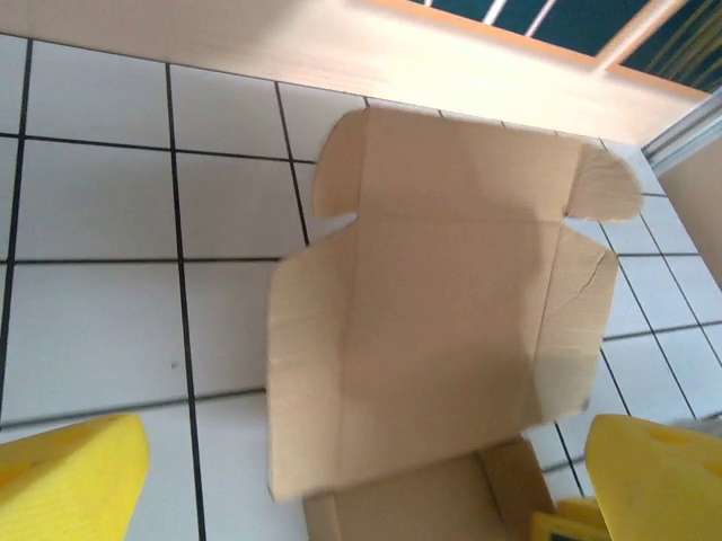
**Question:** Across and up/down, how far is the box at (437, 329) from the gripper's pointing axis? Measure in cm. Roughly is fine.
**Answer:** 4 cm right, then 7 cm down

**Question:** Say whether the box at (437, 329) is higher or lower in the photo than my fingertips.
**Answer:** higher

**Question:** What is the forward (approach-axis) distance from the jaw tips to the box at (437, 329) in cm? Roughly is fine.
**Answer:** 14 cm

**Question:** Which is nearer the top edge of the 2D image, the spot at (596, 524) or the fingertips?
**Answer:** the fingertips

